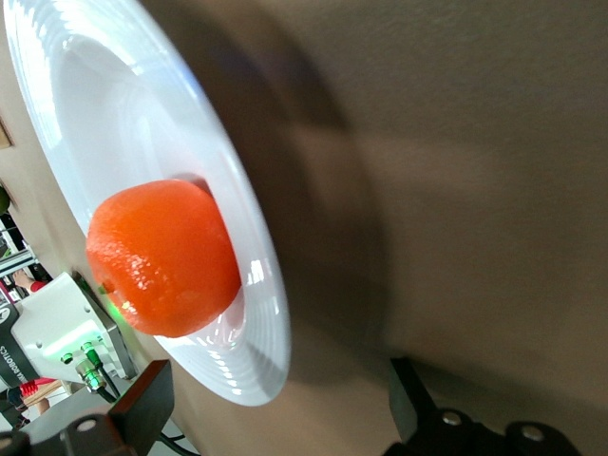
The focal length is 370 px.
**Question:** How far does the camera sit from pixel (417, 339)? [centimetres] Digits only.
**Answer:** 13.3

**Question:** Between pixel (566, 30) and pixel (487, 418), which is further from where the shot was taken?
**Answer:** pixel (487, 418)

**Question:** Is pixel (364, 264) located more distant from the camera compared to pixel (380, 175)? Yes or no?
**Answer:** Yes

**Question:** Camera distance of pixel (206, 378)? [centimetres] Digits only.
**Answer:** 21.3

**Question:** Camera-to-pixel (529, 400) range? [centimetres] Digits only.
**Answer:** 11.1

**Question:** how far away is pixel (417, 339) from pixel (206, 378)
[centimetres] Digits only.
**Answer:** 13.5

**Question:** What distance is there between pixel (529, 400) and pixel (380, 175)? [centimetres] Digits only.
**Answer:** 8.3

